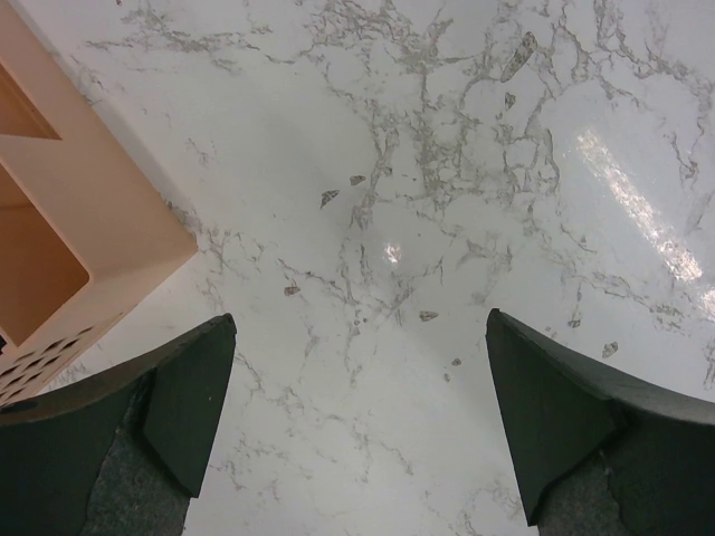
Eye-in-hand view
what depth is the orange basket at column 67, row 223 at The orange basket at column 67, row 223 sits about 19.9 cm away.
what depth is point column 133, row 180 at Point column 133, row 180 sits about 26.4 cm away.
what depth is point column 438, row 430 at Point column 438, row 430 sits about 27.7 cm away.
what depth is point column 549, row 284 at Point column 549, row 284 sits about 24.7 cm away.
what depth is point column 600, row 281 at Point column 600, row 281 sits about 24.1 cm away.
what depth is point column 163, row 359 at Point column 163, row 359 sits about 10.1 cm away.
